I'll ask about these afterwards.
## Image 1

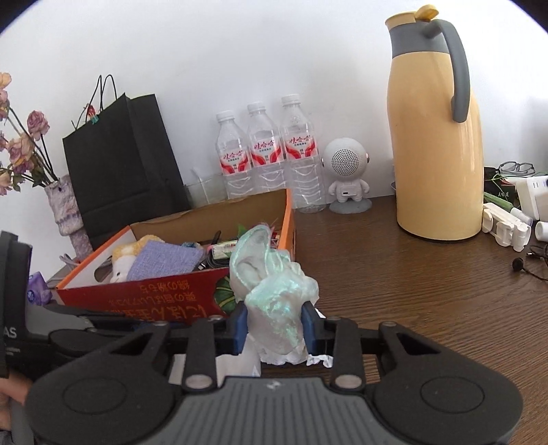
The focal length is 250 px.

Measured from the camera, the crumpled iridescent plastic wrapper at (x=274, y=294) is 12.7 cm away.
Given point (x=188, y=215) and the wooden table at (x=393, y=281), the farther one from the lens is point (x=188, y=215).
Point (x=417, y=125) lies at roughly 24.8 cm from the camera.
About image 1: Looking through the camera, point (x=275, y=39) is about 37.1 cm away.
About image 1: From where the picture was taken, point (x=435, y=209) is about 27.6 cm away.
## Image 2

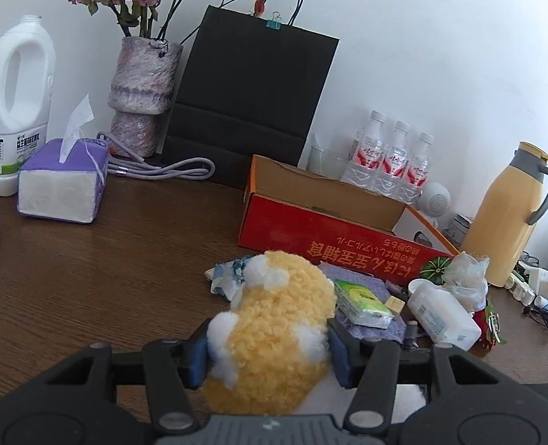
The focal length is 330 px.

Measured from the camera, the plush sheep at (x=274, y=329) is 12.5 cm away.
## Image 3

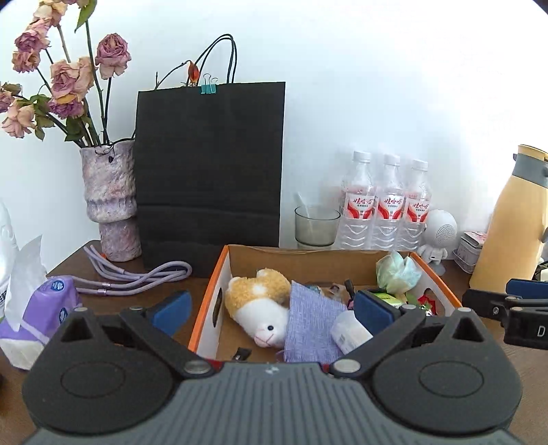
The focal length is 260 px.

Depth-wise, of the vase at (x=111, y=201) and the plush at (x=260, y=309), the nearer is the plush.
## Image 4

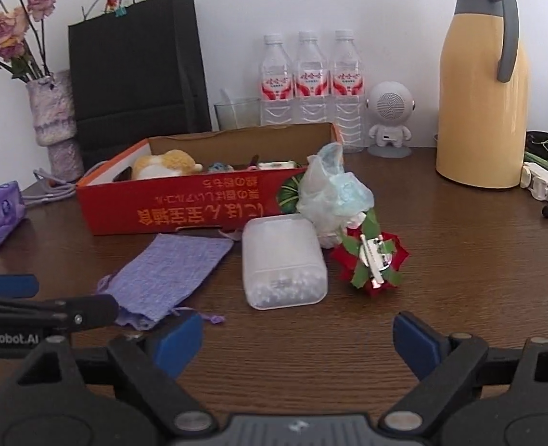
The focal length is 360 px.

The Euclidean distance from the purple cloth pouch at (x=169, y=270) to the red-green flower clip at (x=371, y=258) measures 19.1 cm.
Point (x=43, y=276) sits 35.6 cm from the camera.
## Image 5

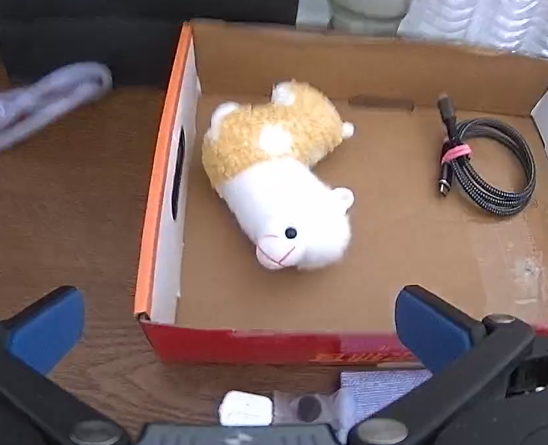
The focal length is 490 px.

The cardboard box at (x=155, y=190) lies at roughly 25.2 cm from the camera.
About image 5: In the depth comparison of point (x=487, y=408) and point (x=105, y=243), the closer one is point (x=487, y=408).
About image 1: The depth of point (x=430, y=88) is 21.2 cm.
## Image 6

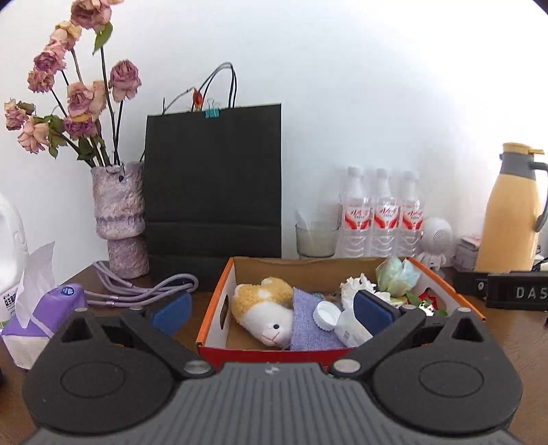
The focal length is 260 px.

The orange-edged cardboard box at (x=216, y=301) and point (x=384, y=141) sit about 44.8 cm from each other.
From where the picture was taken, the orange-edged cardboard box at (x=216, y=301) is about 29.1 cm away.
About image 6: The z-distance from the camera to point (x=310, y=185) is 51.5 cm.
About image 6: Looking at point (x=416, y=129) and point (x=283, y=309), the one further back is point (x=416, y=129).
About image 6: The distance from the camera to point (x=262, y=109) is 37.7 cm.
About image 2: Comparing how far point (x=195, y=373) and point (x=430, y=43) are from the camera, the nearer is point (x=195, y=373).
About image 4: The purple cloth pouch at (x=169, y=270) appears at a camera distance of 33.8 cm.
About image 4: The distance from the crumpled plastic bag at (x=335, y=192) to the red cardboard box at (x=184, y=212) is 18.5 cm.
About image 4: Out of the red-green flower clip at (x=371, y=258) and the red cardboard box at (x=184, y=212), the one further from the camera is the red cardboard box.
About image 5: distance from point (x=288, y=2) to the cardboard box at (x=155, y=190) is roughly 17.6 cm
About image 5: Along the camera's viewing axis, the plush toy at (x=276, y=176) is 29.2 cm out.
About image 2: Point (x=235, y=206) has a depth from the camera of 52.0 cm.
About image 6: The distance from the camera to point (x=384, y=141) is 48.3 cm.
